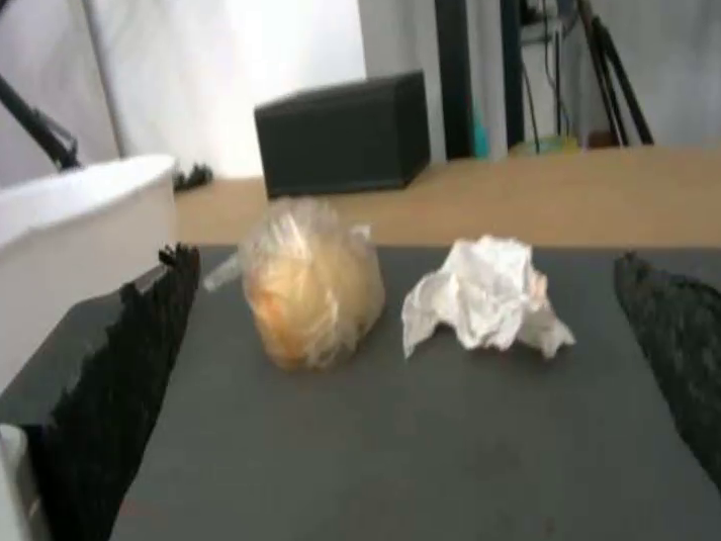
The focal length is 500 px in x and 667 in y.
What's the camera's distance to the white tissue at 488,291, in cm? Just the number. 29.4
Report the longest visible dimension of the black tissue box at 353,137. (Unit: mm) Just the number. 222
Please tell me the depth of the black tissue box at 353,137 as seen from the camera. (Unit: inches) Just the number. 23.8
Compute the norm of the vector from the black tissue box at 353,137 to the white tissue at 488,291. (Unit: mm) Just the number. 348
